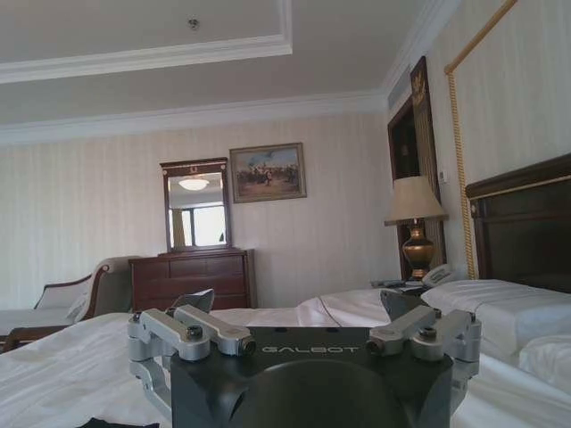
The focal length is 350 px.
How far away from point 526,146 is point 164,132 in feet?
11.083

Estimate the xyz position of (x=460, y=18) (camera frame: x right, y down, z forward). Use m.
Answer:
(1.044, -1.160, 2.026)

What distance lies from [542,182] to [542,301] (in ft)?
1.663

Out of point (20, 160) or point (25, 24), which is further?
point (20, 160)

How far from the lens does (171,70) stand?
298.2 centimetres

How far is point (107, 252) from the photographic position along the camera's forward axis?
3798 mm

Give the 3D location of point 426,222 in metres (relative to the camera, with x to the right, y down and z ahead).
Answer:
(1.130, 0.045, 2.740)

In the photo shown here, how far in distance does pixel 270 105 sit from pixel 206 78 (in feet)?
2.841

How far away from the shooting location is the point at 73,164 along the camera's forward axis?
3.875 meters

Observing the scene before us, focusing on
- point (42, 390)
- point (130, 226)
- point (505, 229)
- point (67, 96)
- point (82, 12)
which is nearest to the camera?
point (42, 390)

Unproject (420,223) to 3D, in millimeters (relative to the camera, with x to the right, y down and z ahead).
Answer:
(965, 47, 2432)

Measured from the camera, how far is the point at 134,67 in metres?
2.890

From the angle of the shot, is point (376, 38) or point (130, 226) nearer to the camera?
point (376, 38)

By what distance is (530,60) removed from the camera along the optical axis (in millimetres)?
1478

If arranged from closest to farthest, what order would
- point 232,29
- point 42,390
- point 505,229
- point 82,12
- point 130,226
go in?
point 42,390 → point 505,229 → point 82,12 → point 232,29 → point 130,226

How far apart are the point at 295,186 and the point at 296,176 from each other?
11.6 cm

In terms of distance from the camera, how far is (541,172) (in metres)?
1.381

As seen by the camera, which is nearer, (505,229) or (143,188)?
(505,229)

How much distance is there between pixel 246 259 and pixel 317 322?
2152 millimetres

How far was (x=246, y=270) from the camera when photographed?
10.697ft

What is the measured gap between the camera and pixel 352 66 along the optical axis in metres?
3.180

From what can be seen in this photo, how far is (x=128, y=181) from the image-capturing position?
383.8 centimetres

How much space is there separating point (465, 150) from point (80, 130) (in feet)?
12.642
